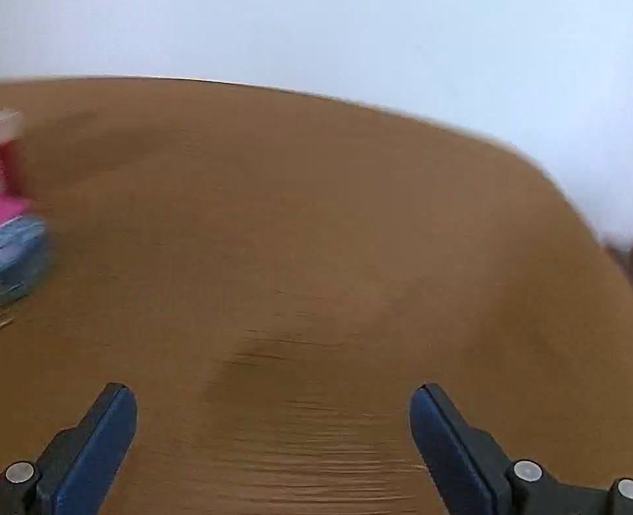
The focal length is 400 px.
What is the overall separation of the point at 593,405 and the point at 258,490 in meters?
0.181

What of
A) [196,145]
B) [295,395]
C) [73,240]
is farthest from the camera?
[196,145]

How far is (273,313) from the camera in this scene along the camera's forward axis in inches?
7.24

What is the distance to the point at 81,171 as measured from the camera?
249mm

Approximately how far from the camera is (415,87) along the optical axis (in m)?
0.448

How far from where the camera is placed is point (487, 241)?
0.885 feet

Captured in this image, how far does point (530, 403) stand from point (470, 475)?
4.89 inches

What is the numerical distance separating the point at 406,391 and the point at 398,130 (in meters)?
0.306

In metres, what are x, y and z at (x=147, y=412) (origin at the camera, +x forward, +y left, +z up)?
(0.134, 0.063, -0.059)

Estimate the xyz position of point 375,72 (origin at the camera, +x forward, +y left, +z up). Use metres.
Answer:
(0.436, -0.074, 0.217)

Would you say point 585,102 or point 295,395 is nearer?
point 295,395

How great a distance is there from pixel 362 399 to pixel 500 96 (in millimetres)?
458

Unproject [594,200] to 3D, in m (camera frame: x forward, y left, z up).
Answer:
(0.566, -0.480, 0.101)

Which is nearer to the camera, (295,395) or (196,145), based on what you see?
(295,395)

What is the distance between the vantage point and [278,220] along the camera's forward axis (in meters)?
0.239

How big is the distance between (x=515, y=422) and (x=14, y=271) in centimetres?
24.5

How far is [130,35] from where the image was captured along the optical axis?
37.6 cm

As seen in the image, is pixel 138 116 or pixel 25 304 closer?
pixel 25 304

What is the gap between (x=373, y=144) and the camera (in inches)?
13.94

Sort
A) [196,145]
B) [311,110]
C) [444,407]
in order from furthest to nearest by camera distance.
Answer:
1. [311,110]
2. [196,145]
3. [444,407]

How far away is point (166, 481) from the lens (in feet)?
0.380

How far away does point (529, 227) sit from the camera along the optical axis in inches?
11.86

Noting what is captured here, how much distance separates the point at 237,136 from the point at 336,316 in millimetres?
198
